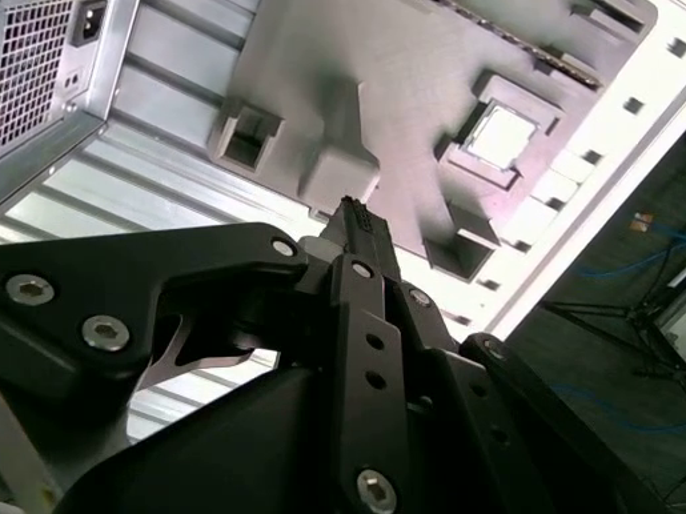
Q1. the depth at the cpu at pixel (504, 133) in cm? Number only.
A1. 34.6

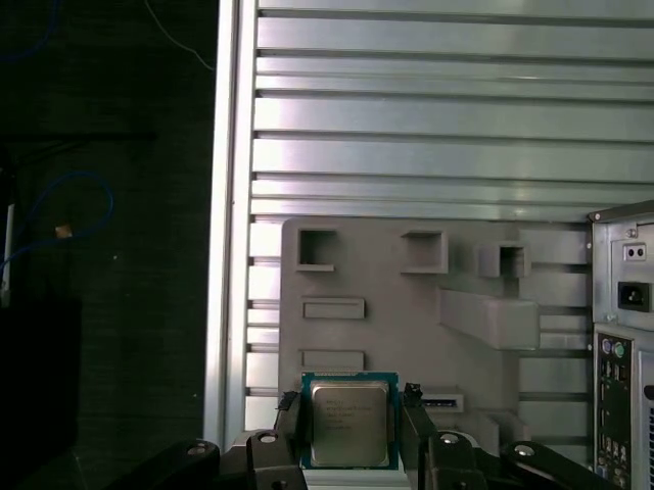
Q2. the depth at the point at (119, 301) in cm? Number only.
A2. 122.4

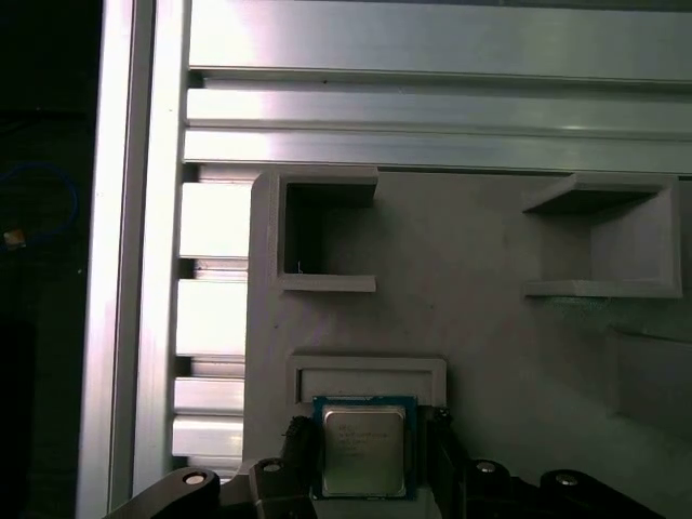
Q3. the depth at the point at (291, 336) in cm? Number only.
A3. 16.8

